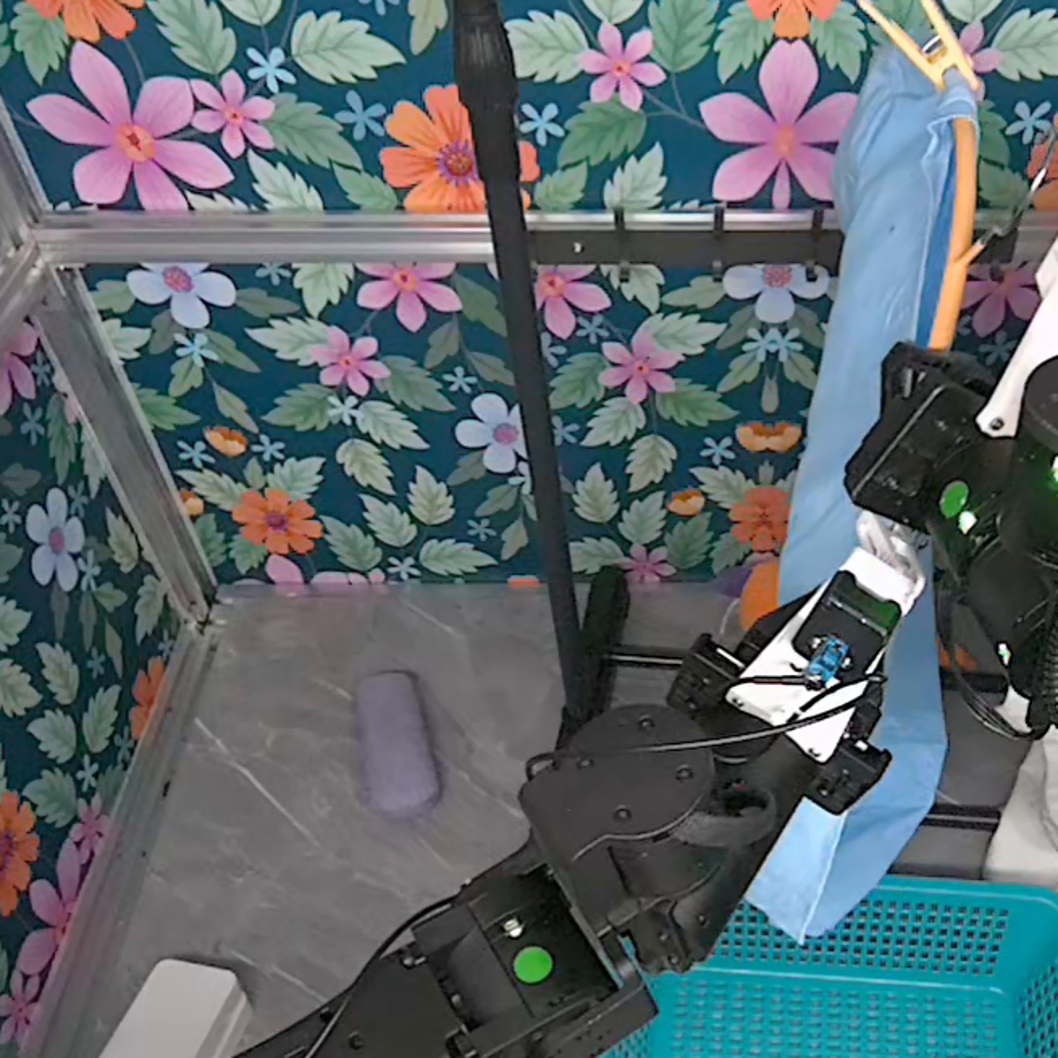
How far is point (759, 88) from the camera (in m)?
0.872
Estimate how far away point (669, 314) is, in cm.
102.2
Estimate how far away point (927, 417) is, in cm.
47.7
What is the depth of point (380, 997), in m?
0.464
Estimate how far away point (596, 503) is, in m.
1.176
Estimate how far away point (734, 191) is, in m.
0.932
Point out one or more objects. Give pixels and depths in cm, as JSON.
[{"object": "grey purple cylinder roller", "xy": [388, 703], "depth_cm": 110.6}]
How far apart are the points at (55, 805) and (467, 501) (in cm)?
46.3
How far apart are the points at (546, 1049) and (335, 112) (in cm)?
74.3
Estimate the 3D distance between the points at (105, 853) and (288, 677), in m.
0.230
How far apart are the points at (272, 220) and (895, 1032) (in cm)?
81.7
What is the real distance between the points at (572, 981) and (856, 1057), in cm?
50.7
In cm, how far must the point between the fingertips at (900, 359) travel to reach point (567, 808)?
28.9
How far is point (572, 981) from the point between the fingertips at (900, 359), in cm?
32.9
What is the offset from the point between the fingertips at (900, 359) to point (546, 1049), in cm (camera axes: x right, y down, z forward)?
-15.7, 30.2, -10.7
